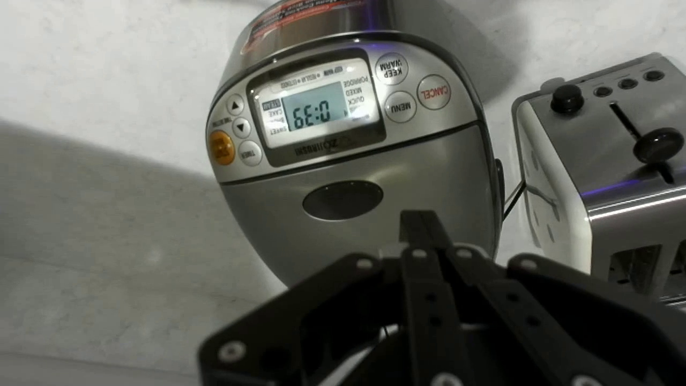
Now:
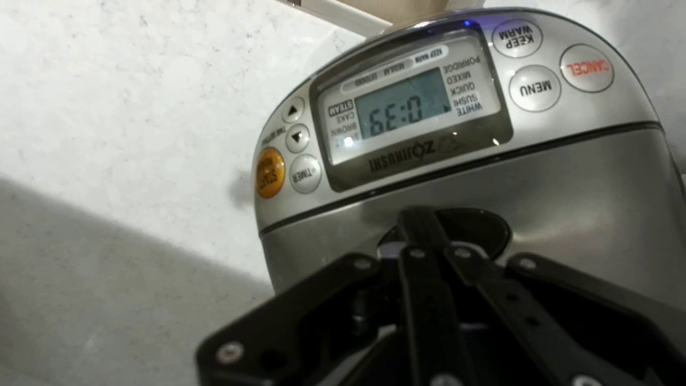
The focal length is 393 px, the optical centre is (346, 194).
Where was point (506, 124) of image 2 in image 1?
[382, 129]
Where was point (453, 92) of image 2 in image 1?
[350, 102]
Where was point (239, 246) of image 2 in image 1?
[187, 153]
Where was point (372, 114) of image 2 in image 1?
[295, 112]
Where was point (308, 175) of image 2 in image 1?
[253, 154]
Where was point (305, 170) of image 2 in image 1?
[250, 151]
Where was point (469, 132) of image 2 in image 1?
[359, 134]
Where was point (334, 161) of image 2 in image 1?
[270, 145]
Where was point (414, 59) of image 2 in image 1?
[322, 72]
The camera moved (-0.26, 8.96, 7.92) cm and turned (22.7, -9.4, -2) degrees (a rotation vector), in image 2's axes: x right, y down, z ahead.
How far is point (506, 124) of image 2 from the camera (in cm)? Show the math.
Match in image 1: (382, 129)
Lens distortion: small
Without the rotation = (382, 129) rotated by (-22.7, 9.4, 2) degrees = (450, 290)
Disparity in y = 290 - 124 = 166 px
Pixels from centre = 290 - 194 = 96 px
Depth = (focal length · move down - pixels from centre · move ahead) / disparity = (393 · 8.96 - 96 · 7.92) / 166 = (3521.28 - 760.32) / 166 = 2760.96 / 166 = 16.6 cm
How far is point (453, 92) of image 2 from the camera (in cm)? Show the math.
Match in image 1: (350, 102)
Lens distortion: small
Without the rotation = (350, 102) rotated by (-22.7, 9.4, 2) degrees = (416, 261)
Disparity in y = 261 - 92 = 169 px
Pixels from centre = 261 - 194 = 67 px
Depth = (focal length · move down - pixels from centre · move ahead) / disparity = (393 · 8.96 - 67 · 7.92) / 169 = (3521.28 - 530.64) / 169 = 2990.64 / 169 = 17.7 cm
